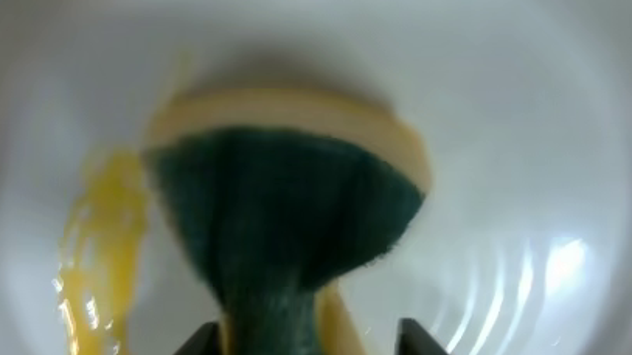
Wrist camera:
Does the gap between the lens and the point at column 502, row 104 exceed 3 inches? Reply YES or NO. YES
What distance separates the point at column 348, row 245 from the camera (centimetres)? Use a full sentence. The estimated depth of the point at column 348, row 245 from the camera is 8.7 centimetres.
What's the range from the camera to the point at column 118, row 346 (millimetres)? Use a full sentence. The estimated depth of the point at column 118, row 346 from the camera is 125 millimetres.
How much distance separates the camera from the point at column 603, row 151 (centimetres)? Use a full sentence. The point at column 603, row 151 lies at roughly 12.4 centimetres from the camera.
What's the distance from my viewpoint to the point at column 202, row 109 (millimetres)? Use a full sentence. The point at column 202, row 109 lies at roughly 106 millimetres from the camera.
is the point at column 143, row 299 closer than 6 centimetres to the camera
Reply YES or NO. NO
